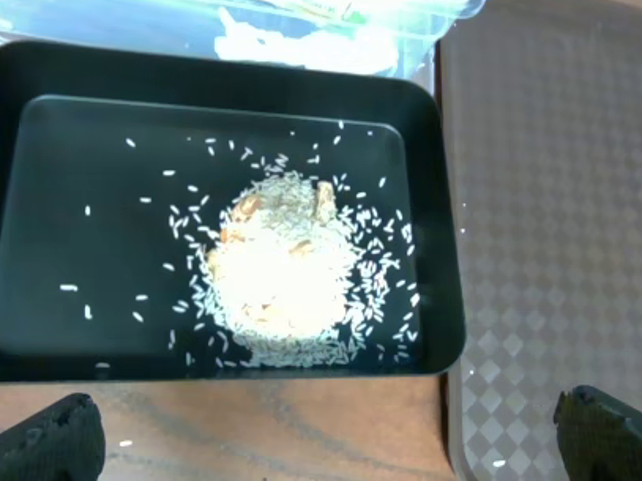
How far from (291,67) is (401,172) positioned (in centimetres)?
10.3

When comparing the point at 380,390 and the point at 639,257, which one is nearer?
the point at 380,390

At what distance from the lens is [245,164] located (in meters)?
0.332

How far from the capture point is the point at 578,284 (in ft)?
1.172

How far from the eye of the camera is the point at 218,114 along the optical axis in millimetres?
339

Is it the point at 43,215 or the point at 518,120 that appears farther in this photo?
the point at 518,120

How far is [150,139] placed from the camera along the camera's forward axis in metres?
0.324

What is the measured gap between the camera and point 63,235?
11.61 inches

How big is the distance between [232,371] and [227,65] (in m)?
0.182

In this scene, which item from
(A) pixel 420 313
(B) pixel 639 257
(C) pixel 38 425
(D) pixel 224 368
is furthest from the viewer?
(B) pixel 639 257

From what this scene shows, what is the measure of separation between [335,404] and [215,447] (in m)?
0.071

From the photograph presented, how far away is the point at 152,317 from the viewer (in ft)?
0.957

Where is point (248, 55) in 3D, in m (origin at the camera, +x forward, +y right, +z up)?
(0.337, -0.048, 0.122)

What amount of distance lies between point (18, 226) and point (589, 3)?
47.8 centimetres

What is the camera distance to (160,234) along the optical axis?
1.006 ft

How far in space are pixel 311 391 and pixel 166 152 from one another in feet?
0.566

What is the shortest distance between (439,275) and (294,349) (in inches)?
3.93

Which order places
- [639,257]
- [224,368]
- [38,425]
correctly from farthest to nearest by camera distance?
[639,257], [224,368], [38,425]

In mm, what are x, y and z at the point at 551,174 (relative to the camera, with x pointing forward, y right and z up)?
(382, 173, 50)

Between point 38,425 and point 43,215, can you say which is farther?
point 43,215

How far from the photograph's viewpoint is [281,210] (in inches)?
12.56

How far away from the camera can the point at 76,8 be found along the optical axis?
0.294 meters

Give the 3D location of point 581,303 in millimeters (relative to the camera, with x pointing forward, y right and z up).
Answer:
(353, 181, -44)
